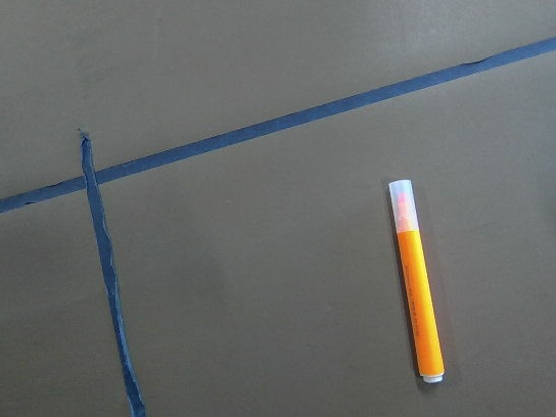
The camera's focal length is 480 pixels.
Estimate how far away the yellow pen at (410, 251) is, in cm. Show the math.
Physical span ≈ 13.6 cm
Endpoints: (399, 180), (433, 383)
Span in pixels = √((433 − 399)² + (383 − 180)²) = 206 px
Depth = focal length × physical span / span in pixels = 480 × 13.6 / 206 = 31.7 cm
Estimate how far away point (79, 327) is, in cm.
32.7
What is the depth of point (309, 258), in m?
0.333
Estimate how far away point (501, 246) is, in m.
0.331
